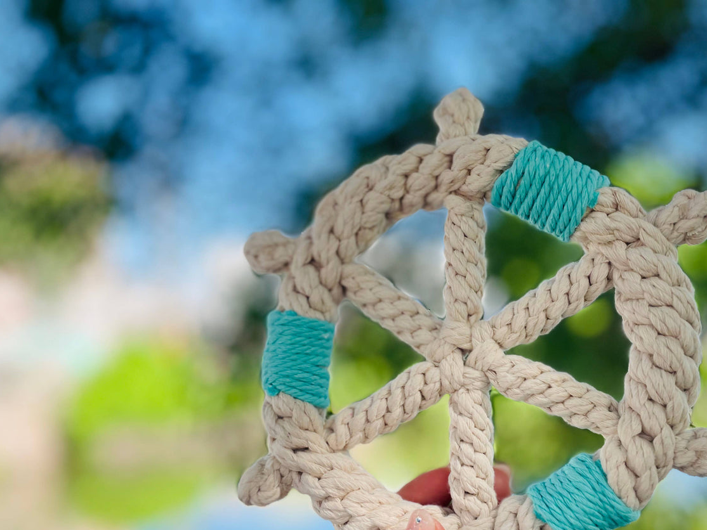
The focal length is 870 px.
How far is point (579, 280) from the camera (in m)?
0.258
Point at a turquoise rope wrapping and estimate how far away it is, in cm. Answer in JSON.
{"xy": [548, 189], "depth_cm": 25.8}
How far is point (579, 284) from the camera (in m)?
0.257
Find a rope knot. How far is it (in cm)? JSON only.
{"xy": [457, 115], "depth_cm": 26.9}
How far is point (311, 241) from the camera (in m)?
0.271
